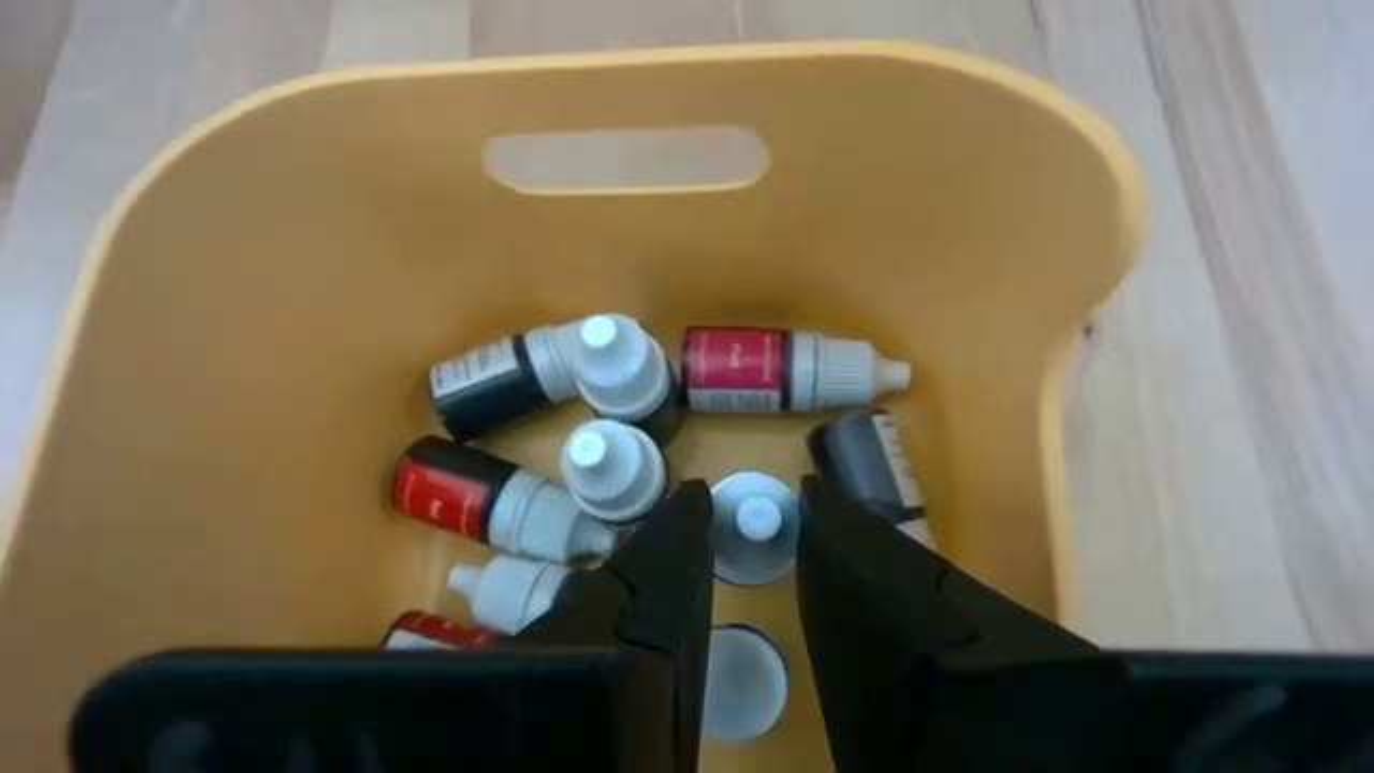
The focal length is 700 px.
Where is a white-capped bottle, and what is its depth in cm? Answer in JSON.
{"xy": [756, 368], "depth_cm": 14.6}
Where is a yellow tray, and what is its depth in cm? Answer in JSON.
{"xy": [316, 254], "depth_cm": 12.8}
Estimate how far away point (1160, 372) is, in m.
0.157
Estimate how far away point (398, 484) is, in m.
0.147
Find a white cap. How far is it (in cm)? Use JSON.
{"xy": [612, 458], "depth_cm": 12.0}
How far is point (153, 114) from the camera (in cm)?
21.4
